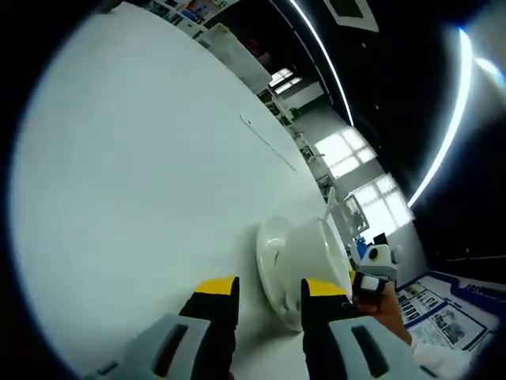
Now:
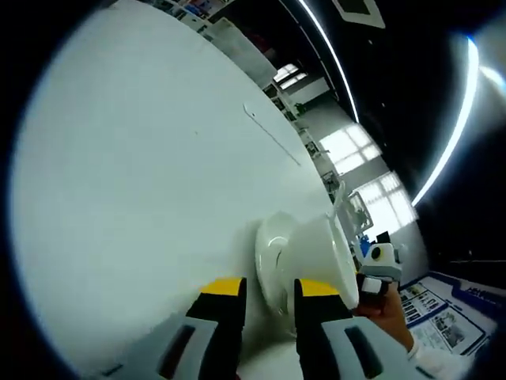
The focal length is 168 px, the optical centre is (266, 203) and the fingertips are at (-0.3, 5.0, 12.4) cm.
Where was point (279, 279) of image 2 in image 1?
[278, 279]
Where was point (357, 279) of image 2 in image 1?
[355, 277]
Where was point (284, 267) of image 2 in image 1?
[282, 268]
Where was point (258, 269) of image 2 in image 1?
[260, 270]
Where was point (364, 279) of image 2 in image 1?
[362, 277]
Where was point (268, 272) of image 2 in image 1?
[268, 273]
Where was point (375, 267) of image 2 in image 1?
[373, 266]
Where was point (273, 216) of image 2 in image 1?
[271, 220]
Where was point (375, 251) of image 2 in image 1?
[372, 252]
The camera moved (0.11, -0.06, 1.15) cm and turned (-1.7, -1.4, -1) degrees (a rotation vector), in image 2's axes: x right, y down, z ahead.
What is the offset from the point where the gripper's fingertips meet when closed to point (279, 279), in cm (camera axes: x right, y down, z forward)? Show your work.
In image 1: (278, 279)
Lens distortion: small
Corrected for the turn = (278, 279) rotated by (1.7, 1.4, 1) degrees = (281, 273)
Parallax in y = 273 - 279 = -6 px, too small to triangulate
Estimated depth ≈ 13.5 cm
Right of the camera ≈ 1.1 cm
Down from the camera ≈ 6.6 cm
From the fingertips = (right, down, depth) - fingertips = (1.1, 6.6, 13.5) - (-0.3, 5.0, 12.4) = (1.4, 1.6, 1.1) cm
If I closed now, would that point be between the fingertips? maybe
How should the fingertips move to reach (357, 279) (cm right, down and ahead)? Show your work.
In image 1: (355, 277)
Lens distortion: too large to triangulate
Estimated depth ≈ 19.2 cm
Right of the camera ≈ 12.8 cm
Down from the camera ≈ 10.7 cm
From the fingertips = (right, down, depth) - fingertips = (12.8, 10.7, 19.2) - (-0.3, 5.0, 12.4) = (13.1, 5.7, 6.8) cm
If I closed now, would that point be between the fingertips? no
